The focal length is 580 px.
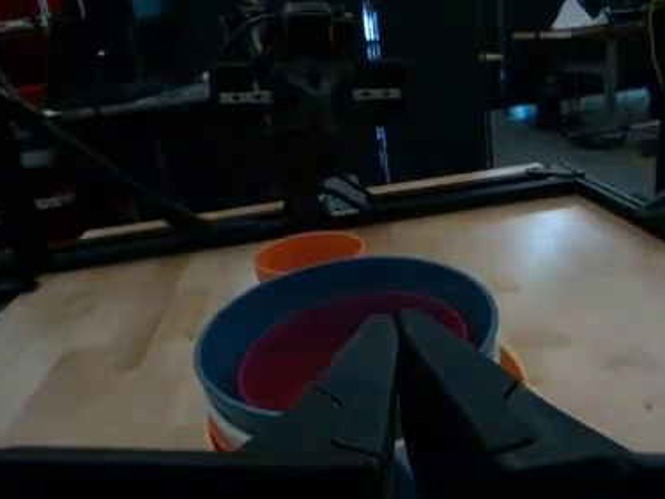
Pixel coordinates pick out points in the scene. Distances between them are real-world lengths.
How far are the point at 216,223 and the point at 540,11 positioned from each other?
15.374 feet

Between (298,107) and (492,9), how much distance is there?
4.715 metres

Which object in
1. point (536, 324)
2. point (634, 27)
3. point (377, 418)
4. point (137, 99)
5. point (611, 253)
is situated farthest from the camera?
point (634, 27)

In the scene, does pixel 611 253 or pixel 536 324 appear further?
pixel 611 253

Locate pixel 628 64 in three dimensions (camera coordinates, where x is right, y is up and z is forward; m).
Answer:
(2.426, 1.514, 4.650)

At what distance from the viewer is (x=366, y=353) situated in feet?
0.281

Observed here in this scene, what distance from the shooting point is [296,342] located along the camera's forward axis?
35.1cm

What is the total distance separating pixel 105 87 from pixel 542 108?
432.5 centimetres

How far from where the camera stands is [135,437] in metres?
0.394

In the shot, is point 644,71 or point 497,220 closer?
point 497,220

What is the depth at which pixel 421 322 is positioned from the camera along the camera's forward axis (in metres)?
0.099

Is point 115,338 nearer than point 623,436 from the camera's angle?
No

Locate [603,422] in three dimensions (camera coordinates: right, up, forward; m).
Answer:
(0.164, -0.104, 0.350)

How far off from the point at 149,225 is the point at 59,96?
578 mm

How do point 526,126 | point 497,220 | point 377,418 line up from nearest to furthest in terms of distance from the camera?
1. point 377,418
2. point 497,220
3. point 526,126

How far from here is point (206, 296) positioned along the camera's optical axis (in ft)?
1.974

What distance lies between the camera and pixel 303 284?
1.183 feet

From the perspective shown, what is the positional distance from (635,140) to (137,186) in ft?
14.404

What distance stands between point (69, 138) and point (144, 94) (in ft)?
1.831

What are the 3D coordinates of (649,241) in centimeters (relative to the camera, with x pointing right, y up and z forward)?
(32.8, 0.8, 59.3)

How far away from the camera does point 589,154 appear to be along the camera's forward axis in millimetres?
4145

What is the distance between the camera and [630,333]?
1.432ft

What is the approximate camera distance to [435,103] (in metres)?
2.768
